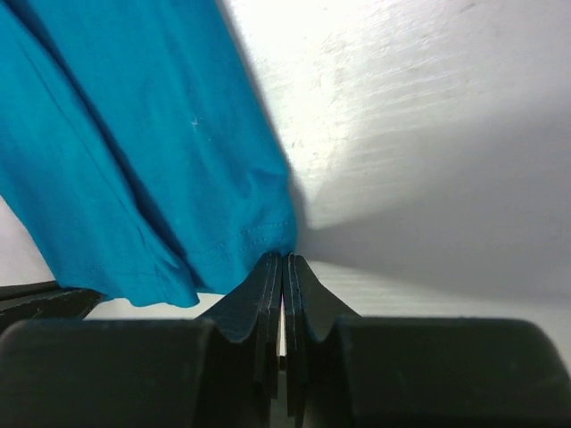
When pixel (337, 280) and pixel (156, 36) are compared by distance to the camera, the closer is pixel (156, 36).
Looking through the camera, pixel (438, 303) is about 14 cm away.
Of pixel (315, 108) and pixel (448, 325), the shallower in depth is pixel (448, 325).
The actual distance between pixel (438, 303) and pixel (531, 219) is close to 5 cm.
